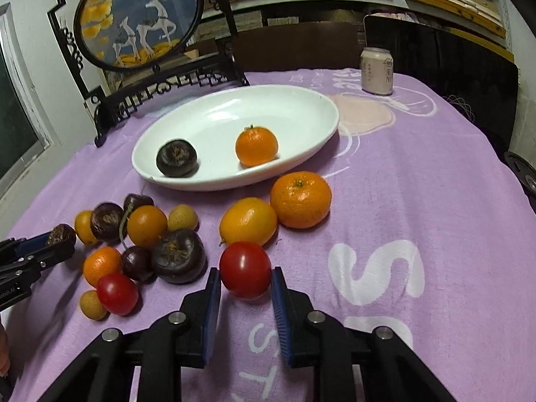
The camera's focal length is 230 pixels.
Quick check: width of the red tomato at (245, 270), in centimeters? 2.8 centimeters.
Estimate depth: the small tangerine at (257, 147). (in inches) 7.8 inches.
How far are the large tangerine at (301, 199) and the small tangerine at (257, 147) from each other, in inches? 3.0 inches.
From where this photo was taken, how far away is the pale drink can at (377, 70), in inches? 11.7 inches.
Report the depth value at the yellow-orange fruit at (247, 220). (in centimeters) 14.9 centimeters.
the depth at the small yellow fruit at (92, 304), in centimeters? 13.4 centimeters.
